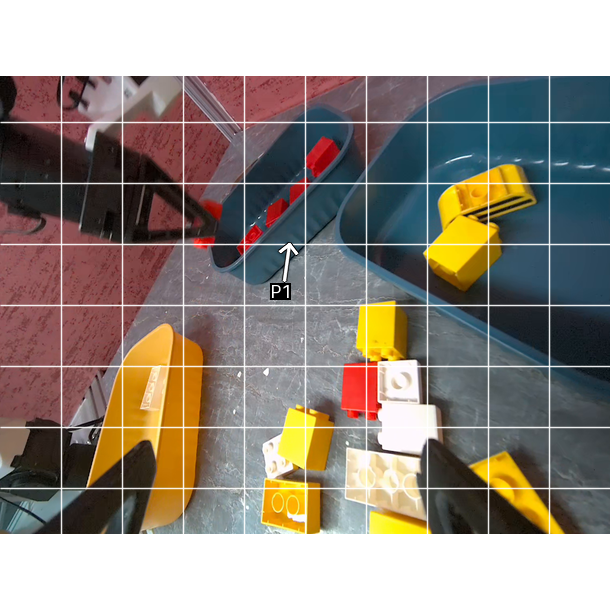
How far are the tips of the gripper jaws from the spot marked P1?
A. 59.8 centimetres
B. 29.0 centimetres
B.
